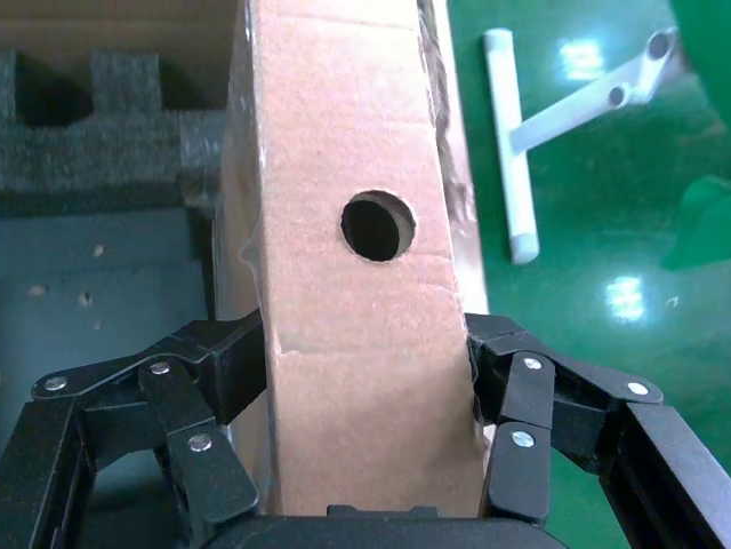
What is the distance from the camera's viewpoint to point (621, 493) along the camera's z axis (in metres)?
0.103

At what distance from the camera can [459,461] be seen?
121 mm

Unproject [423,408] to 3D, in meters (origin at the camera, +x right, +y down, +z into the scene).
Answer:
(0.014, 0.032, 0.121)

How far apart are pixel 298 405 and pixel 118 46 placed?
0.264m

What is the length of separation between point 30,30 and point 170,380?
256mm

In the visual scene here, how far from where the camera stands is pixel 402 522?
0.233ft

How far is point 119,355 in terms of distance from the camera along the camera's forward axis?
0.339 meters

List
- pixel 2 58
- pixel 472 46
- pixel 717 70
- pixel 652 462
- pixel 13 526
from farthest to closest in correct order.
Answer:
pixel 472 46, pixel 717 70, pixel 2 58, pixel 652 462, pixel 13 526

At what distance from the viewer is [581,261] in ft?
4.314

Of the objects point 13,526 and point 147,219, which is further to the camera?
point 147,219

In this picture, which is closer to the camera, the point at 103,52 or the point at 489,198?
the point at 103,52

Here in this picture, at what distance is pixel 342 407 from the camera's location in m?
0.116

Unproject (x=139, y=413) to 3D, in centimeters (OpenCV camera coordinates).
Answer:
(-4.7, 2.9, 9.9)

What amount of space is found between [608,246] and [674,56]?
67.1 cm

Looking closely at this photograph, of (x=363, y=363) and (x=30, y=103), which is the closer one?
(x=363, y=363)

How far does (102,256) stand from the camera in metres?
0.334

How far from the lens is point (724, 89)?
639 millimetres

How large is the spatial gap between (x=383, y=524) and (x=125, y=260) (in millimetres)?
322

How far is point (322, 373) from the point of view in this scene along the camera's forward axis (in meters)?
0.116

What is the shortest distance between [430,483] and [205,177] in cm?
23.4

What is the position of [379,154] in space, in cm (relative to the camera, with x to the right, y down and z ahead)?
(0.4, -3.1, 13.0)

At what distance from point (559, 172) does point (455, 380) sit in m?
1.288

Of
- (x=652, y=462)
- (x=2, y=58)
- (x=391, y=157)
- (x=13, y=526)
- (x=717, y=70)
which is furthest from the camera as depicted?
(x=717, y=70)
